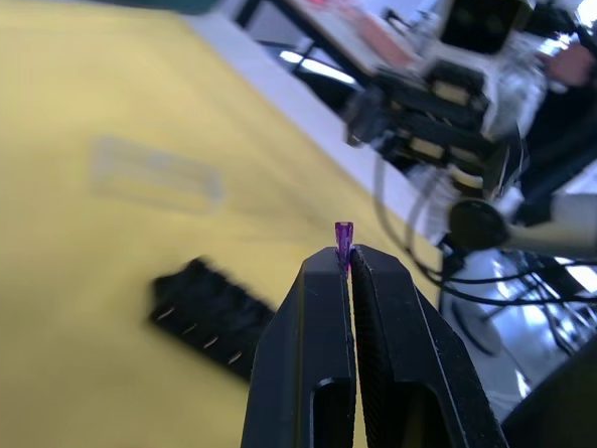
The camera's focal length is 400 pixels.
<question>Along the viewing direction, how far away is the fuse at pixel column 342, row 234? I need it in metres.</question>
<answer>Around 0.099 m.</answer>
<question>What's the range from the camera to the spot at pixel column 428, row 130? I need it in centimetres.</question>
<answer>I'd estimate 24.7 cm.</answer>
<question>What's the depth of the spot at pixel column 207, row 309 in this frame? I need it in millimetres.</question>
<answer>Its depth is about 229 mm.</answer>
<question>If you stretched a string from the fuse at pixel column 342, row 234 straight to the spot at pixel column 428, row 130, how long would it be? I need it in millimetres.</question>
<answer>It's about 175 mm.</answer>
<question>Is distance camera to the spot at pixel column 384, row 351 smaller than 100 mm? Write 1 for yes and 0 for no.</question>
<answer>1</answer>
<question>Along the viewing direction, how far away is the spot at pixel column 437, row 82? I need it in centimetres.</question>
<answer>Around 24.2 cm.</answer>
